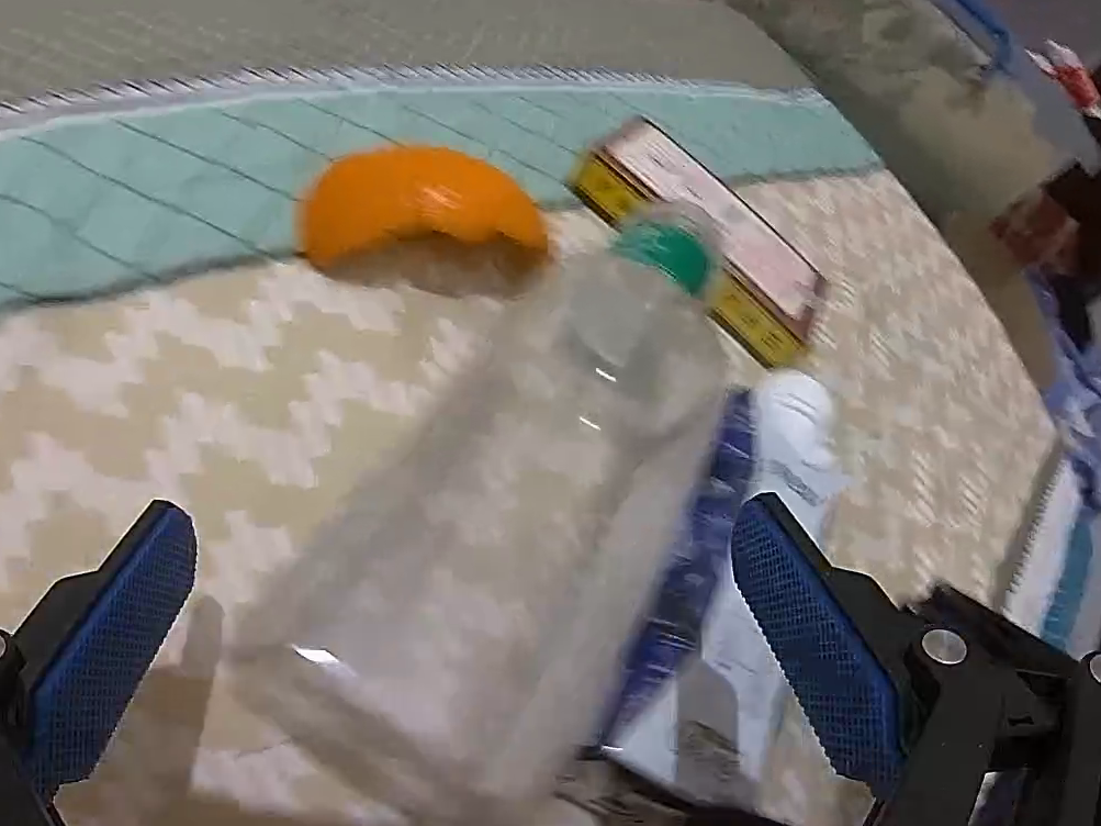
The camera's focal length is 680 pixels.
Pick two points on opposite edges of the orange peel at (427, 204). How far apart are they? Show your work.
Real size ~ 7.7 cm
Edge pixels: (300, 210), (532, 200)
Size in the image = sqrt((532 - 300)**2 + (210 - 200)**2) = 232 px
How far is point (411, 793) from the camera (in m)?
0.130
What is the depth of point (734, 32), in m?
0.535
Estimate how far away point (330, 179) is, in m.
0.211
